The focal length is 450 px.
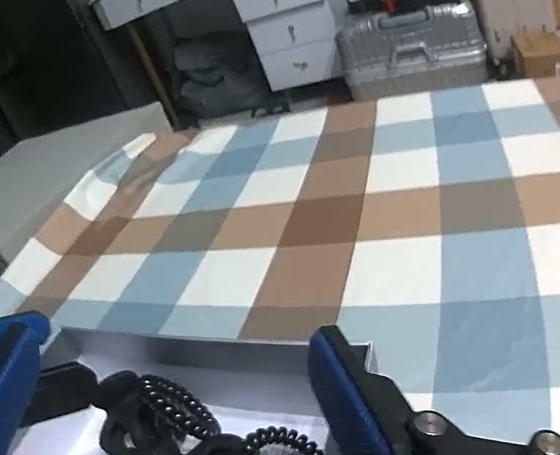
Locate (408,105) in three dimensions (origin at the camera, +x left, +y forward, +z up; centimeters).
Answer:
(-15.2, 49.0, 13.5)

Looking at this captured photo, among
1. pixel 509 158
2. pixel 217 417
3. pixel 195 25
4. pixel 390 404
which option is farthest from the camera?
pixel 195 25

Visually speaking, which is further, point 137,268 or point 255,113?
point 255,113

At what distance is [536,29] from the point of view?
1283 mm

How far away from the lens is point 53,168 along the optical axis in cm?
58.0

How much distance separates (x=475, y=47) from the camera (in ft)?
4.012

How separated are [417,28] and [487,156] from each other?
105.4cm

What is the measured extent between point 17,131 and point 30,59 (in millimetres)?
613

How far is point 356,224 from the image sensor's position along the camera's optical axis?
0.351m

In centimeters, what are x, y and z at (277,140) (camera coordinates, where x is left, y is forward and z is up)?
(0.2, 52.3, 10.0)

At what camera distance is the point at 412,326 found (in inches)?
10.07

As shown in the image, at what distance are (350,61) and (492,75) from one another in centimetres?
52.4

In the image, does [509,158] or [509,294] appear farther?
[509,158]

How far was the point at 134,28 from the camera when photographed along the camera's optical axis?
180.0cm

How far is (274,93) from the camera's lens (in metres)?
1.846

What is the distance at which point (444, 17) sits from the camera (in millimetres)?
1190

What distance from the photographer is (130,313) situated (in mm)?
342

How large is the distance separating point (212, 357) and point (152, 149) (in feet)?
1.418

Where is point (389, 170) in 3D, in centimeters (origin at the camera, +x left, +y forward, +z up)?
(-10.0, 39.8, 5.0)

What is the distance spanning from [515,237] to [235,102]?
1.740m

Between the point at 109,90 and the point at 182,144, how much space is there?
5.038ft

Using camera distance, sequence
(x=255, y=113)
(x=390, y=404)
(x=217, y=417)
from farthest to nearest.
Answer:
(x=255, y=113)
(x=217, y=417)
(x=390, y=404)

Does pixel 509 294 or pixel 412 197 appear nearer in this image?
pixel 509 294
